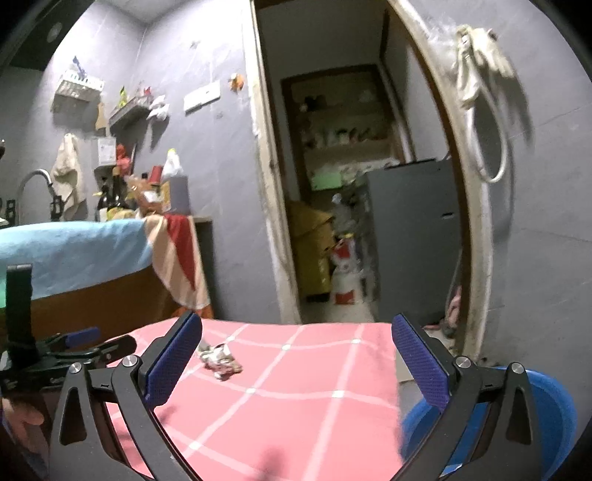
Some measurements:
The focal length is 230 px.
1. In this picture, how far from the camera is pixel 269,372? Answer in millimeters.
258 mm
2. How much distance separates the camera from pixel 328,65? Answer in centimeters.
163.9 cm
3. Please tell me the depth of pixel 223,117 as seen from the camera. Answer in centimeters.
70.7 cm
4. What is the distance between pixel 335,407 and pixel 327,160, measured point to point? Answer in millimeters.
1927 mm
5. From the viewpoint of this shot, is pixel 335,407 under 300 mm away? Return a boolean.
true
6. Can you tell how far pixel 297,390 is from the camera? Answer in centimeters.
20.7 cm
